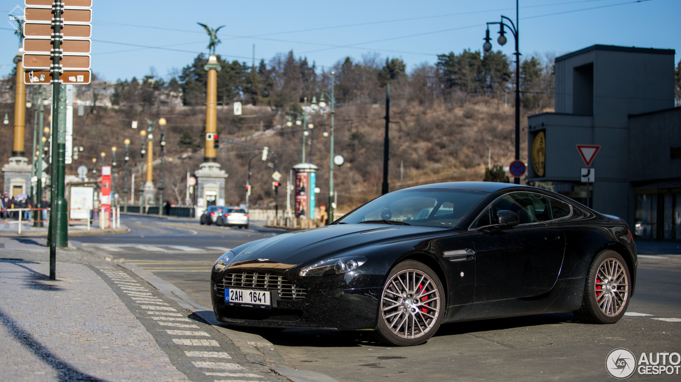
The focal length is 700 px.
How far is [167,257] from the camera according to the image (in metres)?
17.5

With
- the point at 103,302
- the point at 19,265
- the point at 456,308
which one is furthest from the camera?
the point at 19,265

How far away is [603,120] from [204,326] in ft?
98.7

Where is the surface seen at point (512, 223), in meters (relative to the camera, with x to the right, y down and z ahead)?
(1.58, 0.30, 6.47)

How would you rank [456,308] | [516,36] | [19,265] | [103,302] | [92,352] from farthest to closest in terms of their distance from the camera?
[516,36]
[19,265]
[103,302]
[456,308]
[92,352]

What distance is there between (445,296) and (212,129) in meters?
62.3

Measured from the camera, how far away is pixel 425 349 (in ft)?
19.5

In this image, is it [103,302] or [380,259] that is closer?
[380,259]

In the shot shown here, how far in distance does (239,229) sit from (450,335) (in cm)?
3583

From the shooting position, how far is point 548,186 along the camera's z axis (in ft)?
118

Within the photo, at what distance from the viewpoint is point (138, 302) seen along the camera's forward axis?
7.92 m

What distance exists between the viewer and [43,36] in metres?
11.9

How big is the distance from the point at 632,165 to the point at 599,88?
13.1 ft

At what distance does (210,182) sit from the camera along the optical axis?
6532 cm

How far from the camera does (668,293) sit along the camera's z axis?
10381mm

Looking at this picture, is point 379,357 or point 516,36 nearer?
point 379,357

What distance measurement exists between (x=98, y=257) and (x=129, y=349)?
11.3 metres

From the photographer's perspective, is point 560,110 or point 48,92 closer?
point 560,110

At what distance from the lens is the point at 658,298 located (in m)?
9.75

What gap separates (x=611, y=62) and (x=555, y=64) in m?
3.96

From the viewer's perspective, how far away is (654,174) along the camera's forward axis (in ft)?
104

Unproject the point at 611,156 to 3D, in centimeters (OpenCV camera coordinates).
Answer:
(1279, -163, 3302)

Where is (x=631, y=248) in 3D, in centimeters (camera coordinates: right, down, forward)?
(318, 63, 766)
